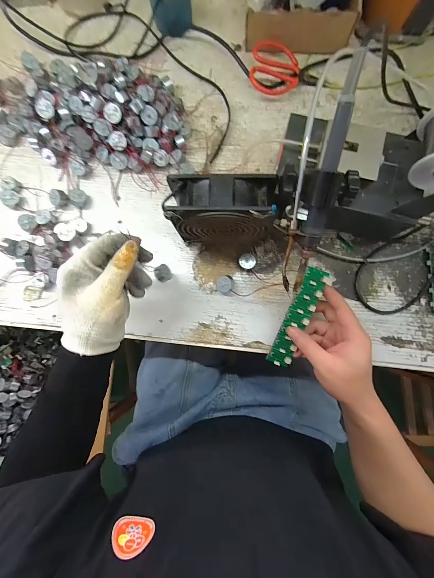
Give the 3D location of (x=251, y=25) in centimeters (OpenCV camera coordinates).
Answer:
(5.1, -39.5, 36.8)

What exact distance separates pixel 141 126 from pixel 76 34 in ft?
0.716

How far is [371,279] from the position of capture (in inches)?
14.06

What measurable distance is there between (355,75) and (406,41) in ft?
1.195

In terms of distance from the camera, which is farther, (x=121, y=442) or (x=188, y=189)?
(x=121, y=442)

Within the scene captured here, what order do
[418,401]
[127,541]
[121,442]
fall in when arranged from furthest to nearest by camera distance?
[418,401] → [121,442] → [127,541]

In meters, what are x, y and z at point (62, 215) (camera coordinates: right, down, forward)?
(-0.243, -0.115, 0.385)

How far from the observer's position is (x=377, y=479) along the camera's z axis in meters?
0.313

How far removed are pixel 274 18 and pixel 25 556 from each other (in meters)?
0.679

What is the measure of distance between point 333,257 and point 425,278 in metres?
0.128

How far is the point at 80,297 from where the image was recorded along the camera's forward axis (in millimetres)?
240

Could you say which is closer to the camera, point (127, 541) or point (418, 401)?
point (127, 541)

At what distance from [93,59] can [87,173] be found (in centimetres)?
18.3

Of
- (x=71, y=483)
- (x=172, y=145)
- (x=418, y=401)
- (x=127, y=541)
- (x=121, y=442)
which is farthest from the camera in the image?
(x=418, y=401)

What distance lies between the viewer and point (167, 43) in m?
0.406

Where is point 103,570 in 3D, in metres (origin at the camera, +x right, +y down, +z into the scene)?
(-0.092, 0.230, 0.201)

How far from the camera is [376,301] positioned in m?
0.353

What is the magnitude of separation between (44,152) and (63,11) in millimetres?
273

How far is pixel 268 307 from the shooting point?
0.360 metres

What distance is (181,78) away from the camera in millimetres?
399

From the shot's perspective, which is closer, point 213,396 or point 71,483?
point 71,483

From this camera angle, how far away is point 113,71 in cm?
36.5

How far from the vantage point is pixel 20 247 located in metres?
0.363
